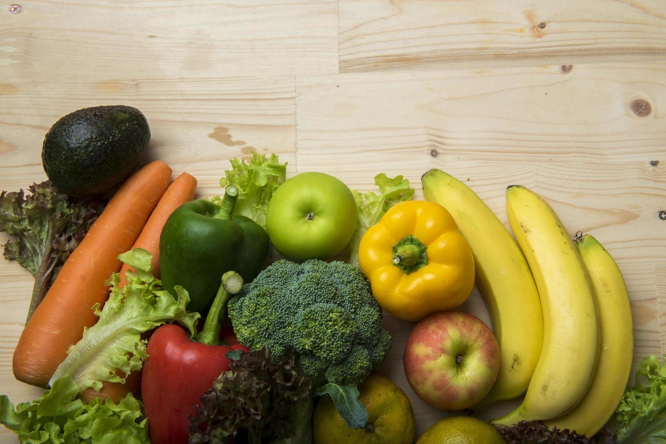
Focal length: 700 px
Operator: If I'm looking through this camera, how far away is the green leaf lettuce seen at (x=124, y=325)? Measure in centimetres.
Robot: 55.6 cm.
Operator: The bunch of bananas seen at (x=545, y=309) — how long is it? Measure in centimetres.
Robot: 24.4 cm.
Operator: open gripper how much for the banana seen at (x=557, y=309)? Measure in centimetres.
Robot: 4.1 cm.
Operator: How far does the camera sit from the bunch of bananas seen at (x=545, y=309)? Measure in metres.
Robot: 0.572 m.
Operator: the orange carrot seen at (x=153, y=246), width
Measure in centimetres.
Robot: 3.0 cm.
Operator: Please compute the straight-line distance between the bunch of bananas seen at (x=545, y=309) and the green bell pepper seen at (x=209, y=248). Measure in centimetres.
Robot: 27.4 cm.
